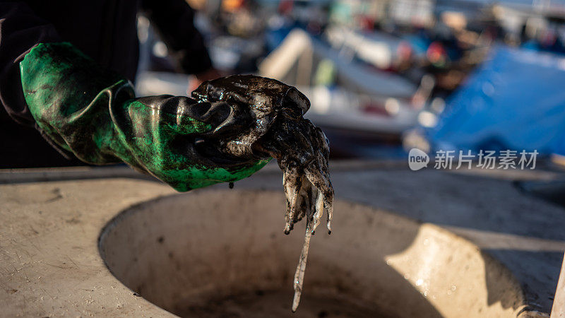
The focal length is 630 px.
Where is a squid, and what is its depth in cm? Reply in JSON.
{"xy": [281, 145], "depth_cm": 66.7}
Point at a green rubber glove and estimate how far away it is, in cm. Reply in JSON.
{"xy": [132, 121], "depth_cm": 68.2}
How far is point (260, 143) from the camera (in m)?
0.667
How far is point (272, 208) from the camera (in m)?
0.995
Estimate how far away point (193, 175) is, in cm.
69.2
